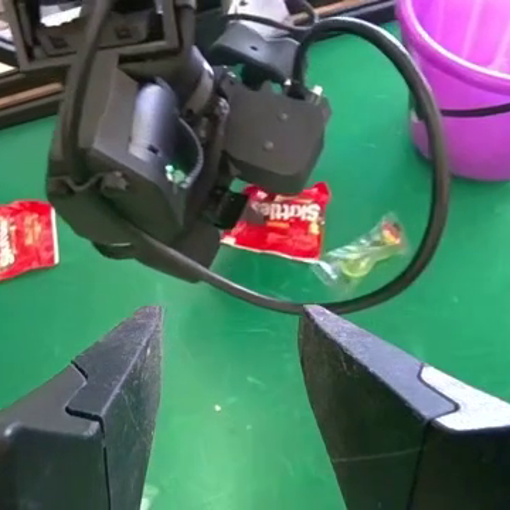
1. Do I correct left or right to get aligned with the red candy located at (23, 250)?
left
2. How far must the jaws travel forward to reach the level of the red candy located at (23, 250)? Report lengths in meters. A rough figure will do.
about 0.31 meters
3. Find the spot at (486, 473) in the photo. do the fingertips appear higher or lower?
higher
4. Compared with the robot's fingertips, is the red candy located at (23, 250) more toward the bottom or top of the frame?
top
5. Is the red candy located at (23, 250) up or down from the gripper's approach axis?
down
